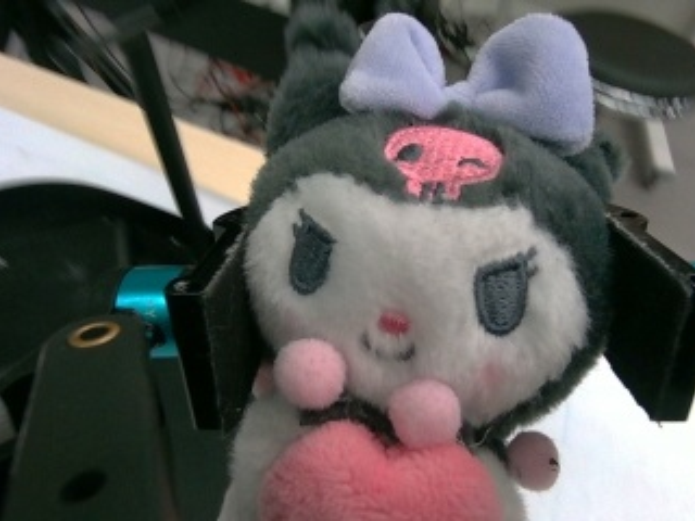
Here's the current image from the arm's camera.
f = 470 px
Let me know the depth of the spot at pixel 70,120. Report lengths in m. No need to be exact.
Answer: 0.41 m
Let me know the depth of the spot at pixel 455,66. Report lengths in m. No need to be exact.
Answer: 1.66 m
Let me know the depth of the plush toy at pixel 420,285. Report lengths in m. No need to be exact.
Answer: 0.07 m
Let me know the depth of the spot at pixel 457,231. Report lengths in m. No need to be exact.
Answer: 0.07 m
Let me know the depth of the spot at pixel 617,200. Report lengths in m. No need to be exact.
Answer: 1.29 m
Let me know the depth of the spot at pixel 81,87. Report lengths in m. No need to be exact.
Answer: 0.44 m
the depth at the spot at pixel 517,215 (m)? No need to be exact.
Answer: 0.07 m
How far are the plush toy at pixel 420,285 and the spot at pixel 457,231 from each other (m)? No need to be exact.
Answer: 0.01 m
